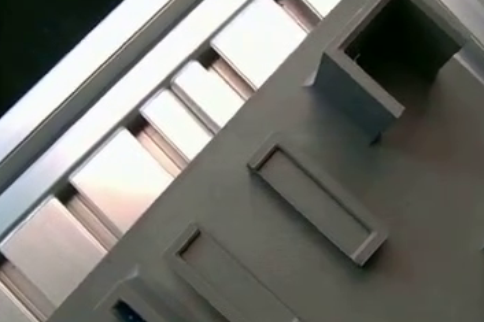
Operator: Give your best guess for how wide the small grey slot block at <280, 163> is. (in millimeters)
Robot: 18 millimeters
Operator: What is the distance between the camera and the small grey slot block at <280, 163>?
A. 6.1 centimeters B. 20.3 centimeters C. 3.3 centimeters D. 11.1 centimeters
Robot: B
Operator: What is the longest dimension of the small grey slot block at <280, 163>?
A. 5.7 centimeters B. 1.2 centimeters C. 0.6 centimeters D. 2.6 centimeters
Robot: A
